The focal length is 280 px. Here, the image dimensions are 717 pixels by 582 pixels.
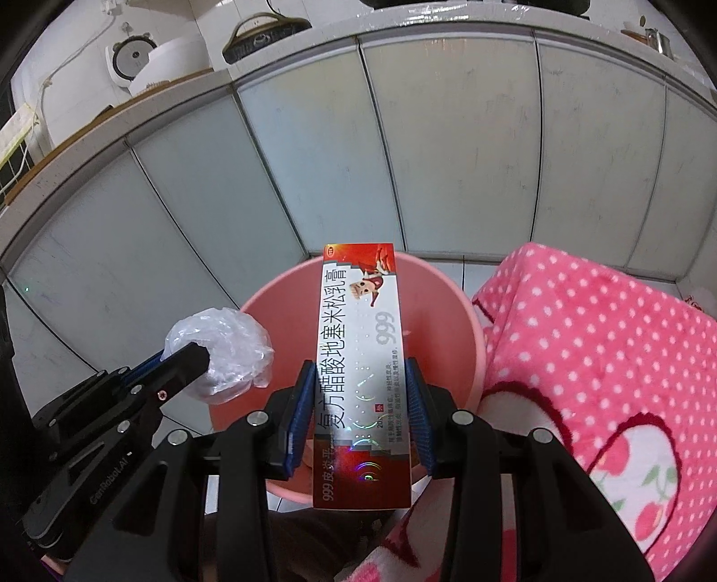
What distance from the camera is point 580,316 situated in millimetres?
161

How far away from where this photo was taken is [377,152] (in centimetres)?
64.5

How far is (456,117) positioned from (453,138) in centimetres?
5.6

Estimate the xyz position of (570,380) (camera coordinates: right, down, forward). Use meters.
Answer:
(0.140, 0.057, 0.138)

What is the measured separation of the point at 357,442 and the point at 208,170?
0.700 m

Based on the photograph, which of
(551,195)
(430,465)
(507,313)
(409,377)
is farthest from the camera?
(551,195)

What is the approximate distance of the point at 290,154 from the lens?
0.708 meters

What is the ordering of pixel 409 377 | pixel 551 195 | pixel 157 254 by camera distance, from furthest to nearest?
pixel 551 195 > pixel 157 254 > pixel 409 377

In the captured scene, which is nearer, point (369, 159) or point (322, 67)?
point (322, 67)

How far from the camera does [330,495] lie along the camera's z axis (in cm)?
8.6

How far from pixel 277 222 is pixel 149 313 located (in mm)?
509

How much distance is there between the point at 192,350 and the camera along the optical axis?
123 mm

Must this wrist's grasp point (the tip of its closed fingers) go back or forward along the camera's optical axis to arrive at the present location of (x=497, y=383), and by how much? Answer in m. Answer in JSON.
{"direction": "forward", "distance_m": 0.024}

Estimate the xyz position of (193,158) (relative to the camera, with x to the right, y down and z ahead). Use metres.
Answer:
(-0.394, -0.325, 0.513)

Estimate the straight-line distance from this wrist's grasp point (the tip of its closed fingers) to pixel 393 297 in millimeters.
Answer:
39

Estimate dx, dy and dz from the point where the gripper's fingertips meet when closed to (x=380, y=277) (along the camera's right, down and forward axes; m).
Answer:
(0.009, -0.045, 0.009)

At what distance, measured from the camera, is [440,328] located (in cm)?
23.5

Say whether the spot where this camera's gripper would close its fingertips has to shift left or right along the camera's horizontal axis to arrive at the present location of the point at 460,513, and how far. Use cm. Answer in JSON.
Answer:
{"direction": "right", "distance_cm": 2.0}

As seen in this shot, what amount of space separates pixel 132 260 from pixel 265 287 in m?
0.393

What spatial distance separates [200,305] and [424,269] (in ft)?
1.890

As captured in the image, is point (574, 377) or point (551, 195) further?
point (551, 195)

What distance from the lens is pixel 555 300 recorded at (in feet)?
0.573

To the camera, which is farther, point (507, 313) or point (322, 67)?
point (322, 67)

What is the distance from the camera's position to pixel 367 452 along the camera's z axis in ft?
0.314

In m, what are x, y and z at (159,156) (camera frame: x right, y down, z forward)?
(-0.432, -0.300, 0.423)

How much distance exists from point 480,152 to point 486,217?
196mm

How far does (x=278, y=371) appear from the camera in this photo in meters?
0.289
